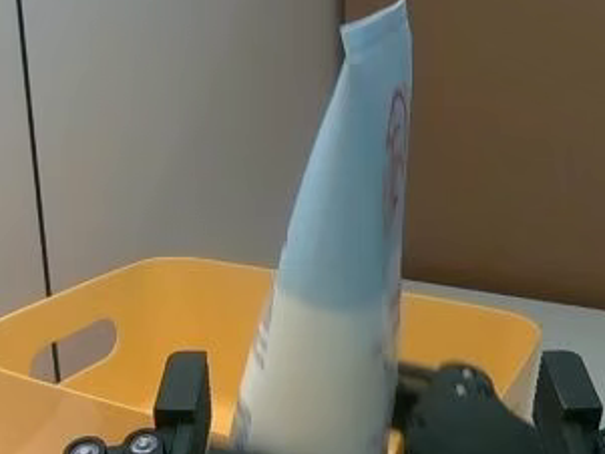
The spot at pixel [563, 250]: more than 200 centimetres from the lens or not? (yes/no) No.
